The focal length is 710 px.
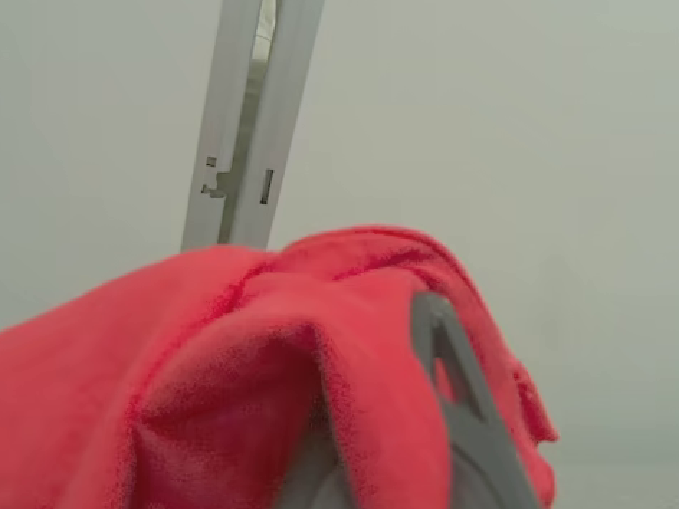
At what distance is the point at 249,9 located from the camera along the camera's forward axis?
0.62 m

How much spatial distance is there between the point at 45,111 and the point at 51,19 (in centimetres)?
7.6

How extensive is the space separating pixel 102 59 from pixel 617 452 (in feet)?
2.61

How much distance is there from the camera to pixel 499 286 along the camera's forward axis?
0.79 meters

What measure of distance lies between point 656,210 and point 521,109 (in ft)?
0.74

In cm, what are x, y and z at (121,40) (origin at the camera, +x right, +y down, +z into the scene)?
(-17.8, -17.5, 60.3)

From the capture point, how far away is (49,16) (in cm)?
58.2

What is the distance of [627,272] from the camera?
2.717 ft

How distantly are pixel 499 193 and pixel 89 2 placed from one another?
42.1 cm

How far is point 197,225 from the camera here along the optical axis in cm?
69.0

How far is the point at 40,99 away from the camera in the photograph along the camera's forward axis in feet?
2.00

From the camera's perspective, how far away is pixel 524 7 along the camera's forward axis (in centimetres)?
67.3

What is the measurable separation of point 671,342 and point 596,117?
0.34 meters

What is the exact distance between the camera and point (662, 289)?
85.2cm

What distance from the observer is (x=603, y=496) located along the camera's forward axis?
1.804ft

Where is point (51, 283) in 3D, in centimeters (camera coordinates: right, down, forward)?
(-27.0, 2.8, 67.6)

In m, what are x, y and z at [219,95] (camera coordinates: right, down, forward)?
(-0.106, -0.140, 0.643)
